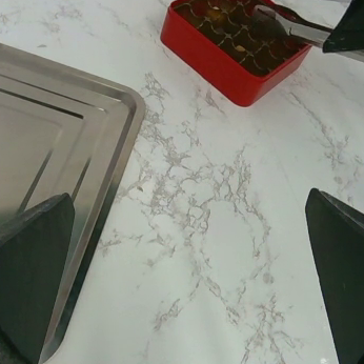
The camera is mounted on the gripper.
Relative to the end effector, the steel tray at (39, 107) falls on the left.
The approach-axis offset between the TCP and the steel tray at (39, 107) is 0.28 meters.
